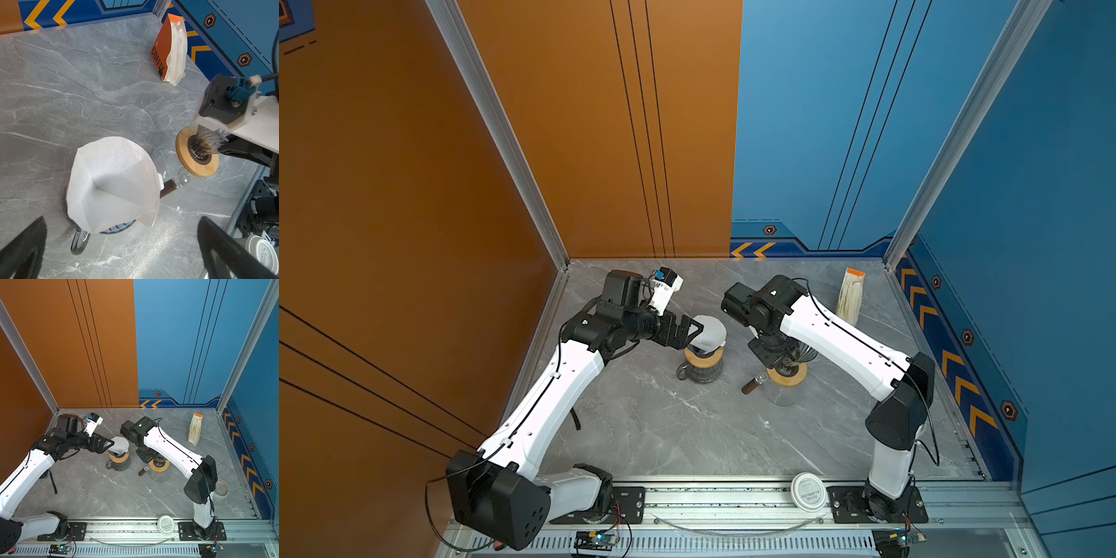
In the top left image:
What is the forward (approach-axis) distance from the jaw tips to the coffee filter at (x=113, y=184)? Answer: The coffee filter at (x=113, y=184) is 4.7 in ahead.
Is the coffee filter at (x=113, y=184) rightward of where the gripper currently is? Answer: no
